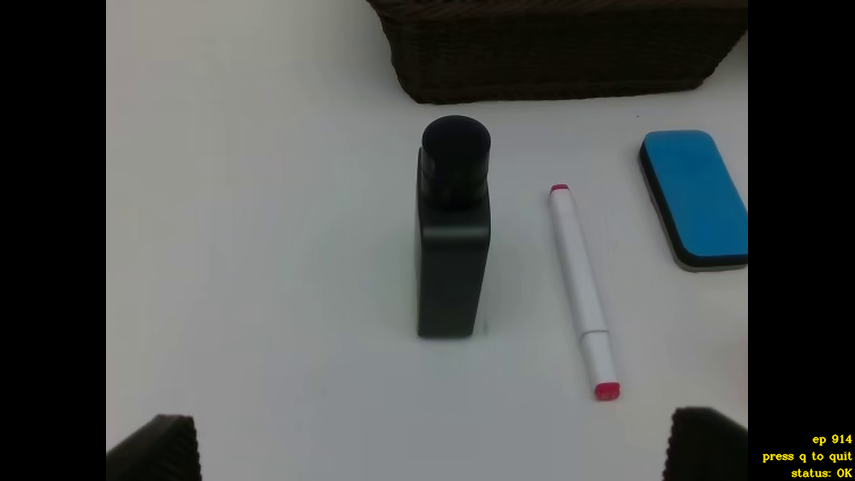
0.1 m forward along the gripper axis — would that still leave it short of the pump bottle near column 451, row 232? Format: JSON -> {"value": true}
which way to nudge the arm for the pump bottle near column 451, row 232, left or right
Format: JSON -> {"value": "right"}
